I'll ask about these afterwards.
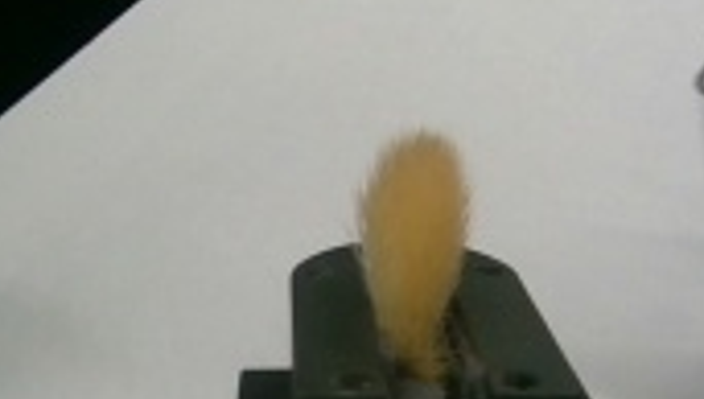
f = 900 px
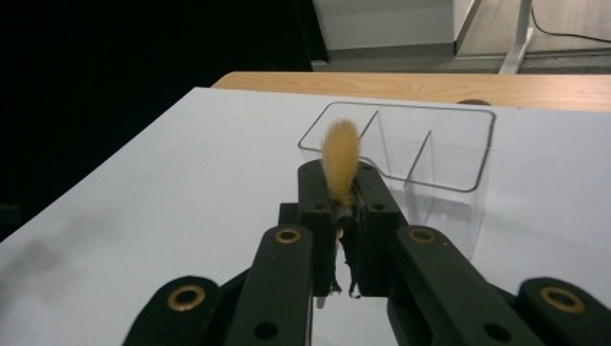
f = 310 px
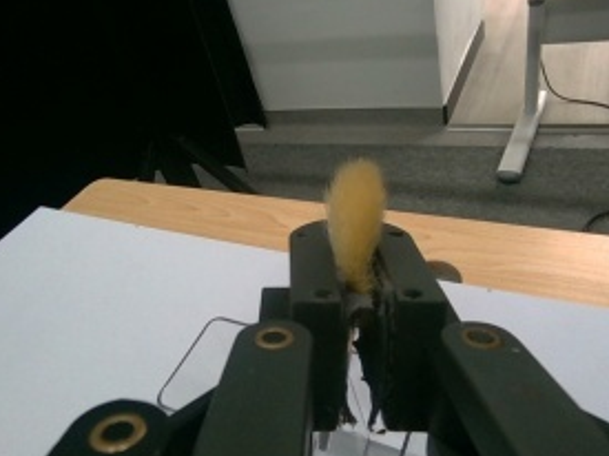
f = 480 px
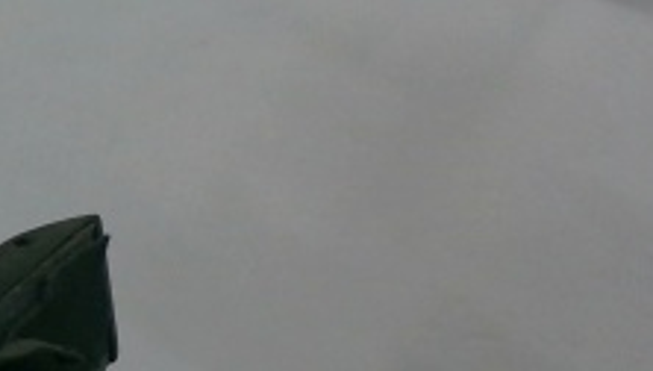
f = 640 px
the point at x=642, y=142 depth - 18 cm
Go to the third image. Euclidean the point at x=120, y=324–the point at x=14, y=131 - 87 cm
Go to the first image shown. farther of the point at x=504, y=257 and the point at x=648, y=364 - the point at x=504, y=257
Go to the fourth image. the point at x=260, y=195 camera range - 18 cm
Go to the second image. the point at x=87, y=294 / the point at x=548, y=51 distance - 192 cm
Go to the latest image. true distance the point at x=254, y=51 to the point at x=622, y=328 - 14 cm
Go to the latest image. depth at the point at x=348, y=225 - 18 cm
